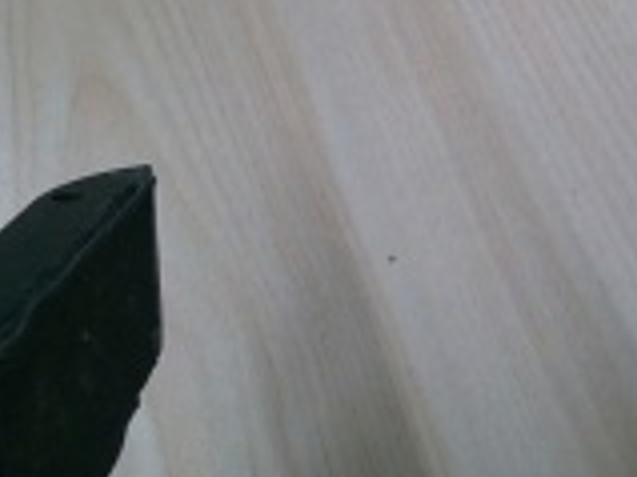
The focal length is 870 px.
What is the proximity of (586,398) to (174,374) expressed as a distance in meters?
0.064

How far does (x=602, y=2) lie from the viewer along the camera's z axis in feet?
0.510

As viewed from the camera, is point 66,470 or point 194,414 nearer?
point 66,470

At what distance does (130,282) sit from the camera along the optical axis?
0.092 metres

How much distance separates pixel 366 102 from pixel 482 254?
0.035 meters

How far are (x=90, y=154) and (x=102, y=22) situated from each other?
29mm

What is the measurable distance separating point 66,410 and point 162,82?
9.4 centimetres

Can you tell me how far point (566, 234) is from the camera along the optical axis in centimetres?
14.0

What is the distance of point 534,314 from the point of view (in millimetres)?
136

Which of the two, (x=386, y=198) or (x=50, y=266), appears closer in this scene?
(x=50, y=266)

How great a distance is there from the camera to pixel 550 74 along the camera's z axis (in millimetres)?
151

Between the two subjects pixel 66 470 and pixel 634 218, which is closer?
pixel 66 470

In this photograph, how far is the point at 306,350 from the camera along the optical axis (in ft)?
0.457

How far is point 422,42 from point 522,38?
0.061 feet

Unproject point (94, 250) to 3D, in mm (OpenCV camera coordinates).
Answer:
(-21, 1, 84)

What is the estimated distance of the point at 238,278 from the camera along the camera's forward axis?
14.5cm

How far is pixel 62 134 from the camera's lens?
0.161 m

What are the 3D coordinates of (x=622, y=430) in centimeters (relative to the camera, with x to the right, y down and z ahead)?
(4.5, 2.8, 12.7)

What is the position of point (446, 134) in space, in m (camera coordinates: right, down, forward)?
(0.023, -0.018, 0.150)

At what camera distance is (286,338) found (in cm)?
14.1

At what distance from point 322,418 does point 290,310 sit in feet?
0.059
